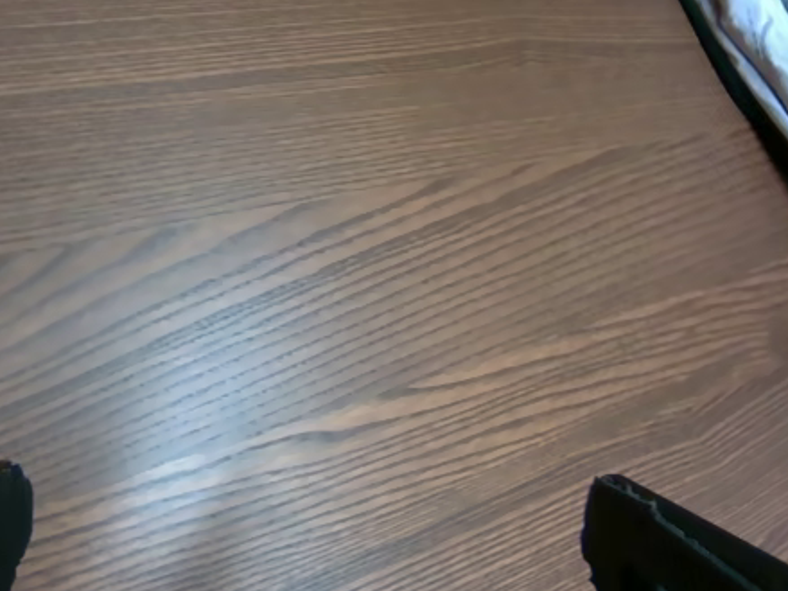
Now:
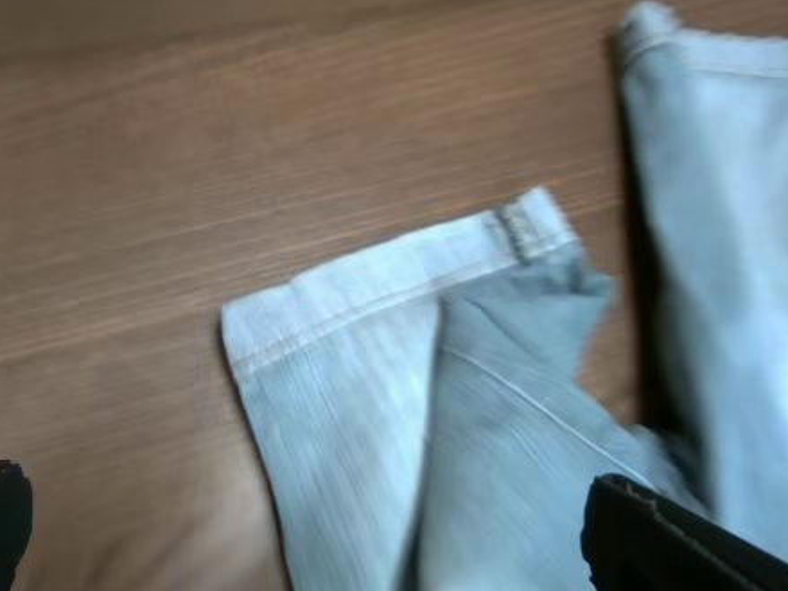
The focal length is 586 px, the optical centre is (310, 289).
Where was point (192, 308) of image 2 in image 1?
[75, 84]
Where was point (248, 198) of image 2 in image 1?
[127, 5]
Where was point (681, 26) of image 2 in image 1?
out of view
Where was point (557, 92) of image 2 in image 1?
out of view
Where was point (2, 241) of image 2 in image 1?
out of view
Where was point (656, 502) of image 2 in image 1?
on the gripper
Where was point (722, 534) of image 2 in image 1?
on the gripper
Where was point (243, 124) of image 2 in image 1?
out of view
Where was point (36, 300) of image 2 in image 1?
out of view
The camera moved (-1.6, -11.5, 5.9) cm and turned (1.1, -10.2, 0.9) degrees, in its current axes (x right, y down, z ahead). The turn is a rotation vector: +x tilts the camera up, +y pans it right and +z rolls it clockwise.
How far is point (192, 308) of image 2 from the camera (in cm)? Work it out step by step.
Match in image 1: (75, 84)
Lens distortion: small
Without the rotation = (75, 84) rotated by (-1.1, 10.2, -0.9) degrees = (187, 110)
Disparity in y = 110 − 308 = -198 px
Pixels from centre = 110 − 289 = -179 px
Depth = (focal length × move down − pixels from centre × move ahead) ÷ disparity = (586 × (-11.5) − (-179) × 5.9) ÷ (-198) = (-6739 − (-1056.1)) ÷ (-198) = -5682.9 ÷ (-198) = 28.7 cm
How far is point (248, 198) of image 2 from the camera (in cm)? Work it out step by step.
Match in image 1: (127, 5)
Lens distortion: small
Without the rotation = (127, 5) rotated by (-1.1, 10.2, -0.9) degrees = (234, 31)
Disparity in y = 31 − 198 = -167 px
Pixels from centre = 31 − 289 = -258 px
Depth = (focal length × move down − pixels from centre × move ahead) ÷ disparity = (586 × (-11.5) − (-258) × 5.9) ÷ (-167) = (-6739 − (-1522.2)) ÷ (-167) = -5216.8 ÷ (-167) = 31.2 cm
